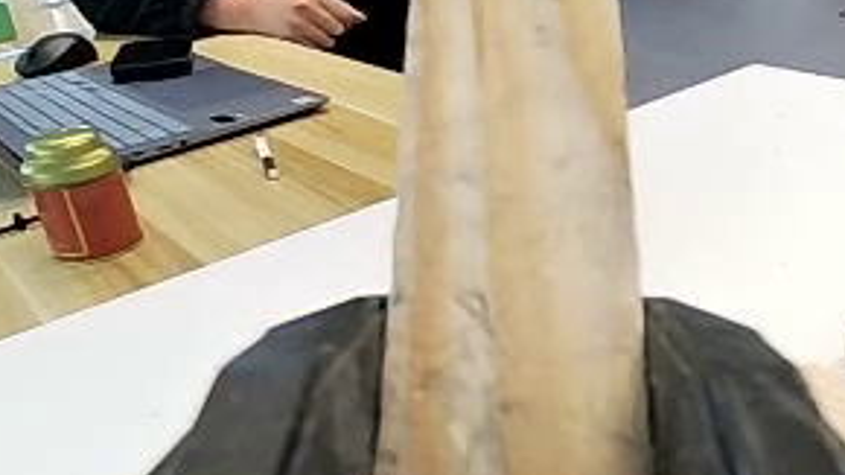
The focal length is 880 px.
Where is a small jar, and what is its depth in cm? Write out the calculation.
Position in the image: (74, 176)
Edge pixels: (56, 133), (105, 255)
Size in the image = √((105 - 56)² + (255 - 133)²) = 131 px
True size ≈ 7.6 cm
Distance from the camera = focal length · true size / size in the image = 880 · 7.6 / 131 = 51.1 cm
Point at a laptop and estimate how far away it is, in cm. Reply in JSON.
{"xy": [147, 123], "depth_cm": 71.3}
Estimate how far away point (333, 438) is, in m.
0.075
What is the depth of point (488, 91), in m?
0.103
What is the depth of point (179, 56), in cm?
90.3
